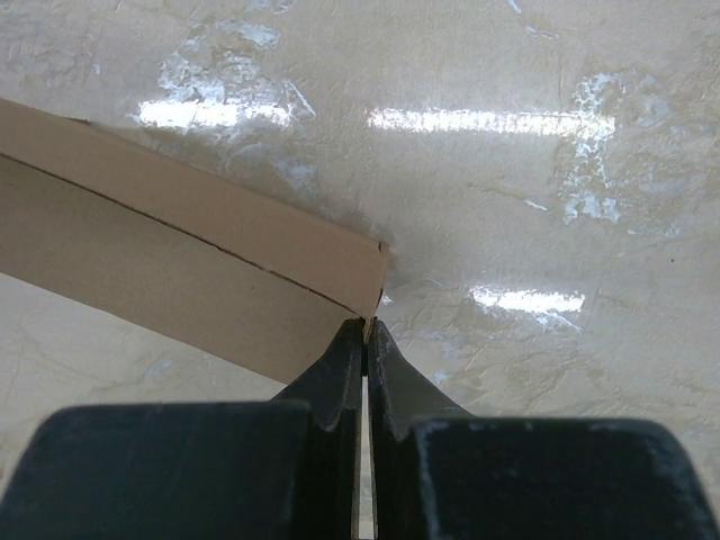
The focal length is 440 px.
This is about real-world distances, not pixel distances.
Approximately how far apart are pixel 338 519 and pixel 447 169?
7.87 inches

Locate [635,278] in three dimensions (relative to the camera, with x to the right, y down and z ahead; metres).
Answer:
(0.147, 0.001, 0.242)

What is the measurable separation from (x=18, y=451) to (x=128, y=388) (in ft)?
0.330

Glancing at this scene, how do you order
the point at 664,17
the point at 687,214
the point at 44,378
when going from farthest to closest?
the point at 44,378 → the point at 687,214 → the point at 664,17

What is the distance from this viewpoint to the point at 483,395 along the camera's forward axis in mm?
266

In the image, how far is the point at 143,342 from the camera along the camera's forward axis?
0.274 metres

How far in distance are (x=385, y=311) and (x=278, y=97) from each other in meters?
0.131

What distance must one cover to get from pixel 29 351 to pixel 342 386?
11.37 inches

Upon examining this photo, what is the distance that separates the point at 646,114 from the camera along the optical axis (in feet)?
0.728

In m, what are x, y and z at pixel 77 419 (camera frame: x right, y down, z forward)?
(-0.022, 0.011, 0.034)

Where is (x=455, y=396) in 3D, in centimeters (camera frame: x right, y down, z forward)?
(5.2, 7.2, 26.7)

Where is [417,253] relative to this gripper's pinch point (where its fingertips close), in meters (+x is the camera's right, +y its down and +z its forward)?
(0.029, -0.031, 0.098)

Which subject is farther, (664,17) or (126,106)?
(126,106)

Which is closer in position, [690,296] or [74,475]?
[74,475]

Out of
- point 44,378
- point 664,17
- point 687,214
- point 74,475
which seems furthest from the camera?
point 44,378

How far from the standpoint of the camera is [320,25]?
224mm

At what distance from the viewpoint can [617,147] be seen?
0.227 meters

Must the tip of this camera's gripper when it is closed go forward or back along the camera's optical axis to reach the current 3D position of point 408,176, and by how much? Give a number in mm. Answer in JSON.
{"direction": "forward", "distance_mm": 89}

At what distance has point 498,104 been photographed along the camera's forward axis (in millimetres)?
226

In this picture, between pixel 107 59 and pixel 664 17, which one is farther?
pixel 107 59

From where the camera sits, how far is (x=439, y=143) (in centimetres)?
23.3

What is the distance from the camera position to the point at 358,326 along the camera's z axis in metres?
0.136

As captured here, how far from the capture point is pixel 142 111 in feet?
0.790

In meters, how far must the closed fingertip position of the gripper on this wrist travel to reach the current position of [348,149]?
0.124

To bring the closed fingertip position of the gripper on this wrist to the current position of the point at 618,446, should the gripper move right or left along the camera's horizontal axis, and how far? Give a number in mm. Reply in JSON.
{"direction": "right", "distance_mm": 20}

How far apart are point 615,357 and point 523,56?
173mm

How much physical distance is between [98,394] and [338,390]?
26.8cm
